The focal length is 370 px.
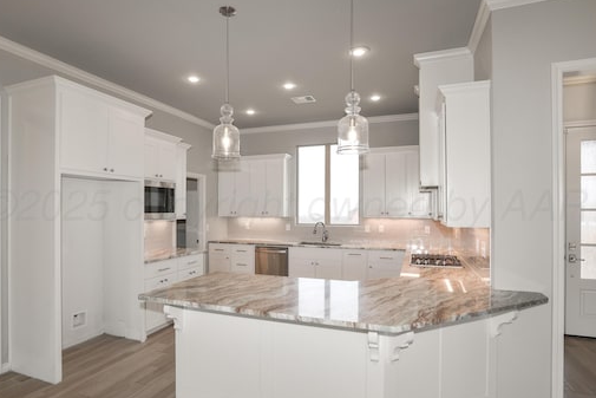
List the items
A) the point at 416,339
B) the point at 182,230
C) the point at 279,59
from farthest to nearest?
the point at 182,230 → the point at 279,59 → the point at 416,339

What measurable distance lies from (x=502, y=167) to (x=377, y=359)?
159 cm

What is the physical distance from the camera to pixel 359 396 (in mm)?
2113

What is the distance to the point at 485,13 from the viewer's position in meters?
2.74

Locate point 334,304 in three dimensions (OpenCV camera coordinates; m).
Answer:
(0.21, 0.63, 2.17)

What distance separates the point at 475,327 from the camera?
245 centimetres

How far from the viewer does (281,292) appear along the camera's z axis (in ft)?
8.06

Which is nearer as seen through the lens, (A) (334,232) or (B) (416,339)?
(B) (416,339)

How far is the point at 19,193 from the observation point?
10.4ft

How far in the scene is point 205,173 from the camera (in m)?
6.19

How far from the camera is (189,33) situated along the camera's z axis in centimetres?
308

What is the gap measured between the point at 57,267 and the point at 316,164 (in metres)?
4.24

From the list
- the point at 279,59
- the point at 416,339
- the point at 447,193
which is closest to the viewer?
the point at 416,339

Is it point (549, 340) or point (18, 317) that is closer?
point (549, 340)

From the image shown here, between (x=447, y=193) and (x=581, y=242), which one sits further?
(x=581, y=242)

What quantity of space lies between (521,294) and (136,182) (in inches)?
144

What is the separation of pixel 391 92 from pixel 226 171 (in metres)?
3.17

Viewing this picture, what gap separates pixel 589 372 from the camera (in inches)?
129

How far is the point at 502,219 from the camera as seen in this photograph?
2.59 metres

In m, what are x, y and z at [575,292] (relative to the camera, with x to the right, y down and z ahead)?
(3.07, 1.04, 4.16)

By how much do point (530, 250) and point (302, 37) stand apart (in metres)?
2.39

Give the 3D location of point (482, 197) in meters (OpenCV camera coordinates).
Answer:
(1.31, -0.01, 2.68)

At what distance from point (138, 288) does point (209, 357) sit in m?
1.96
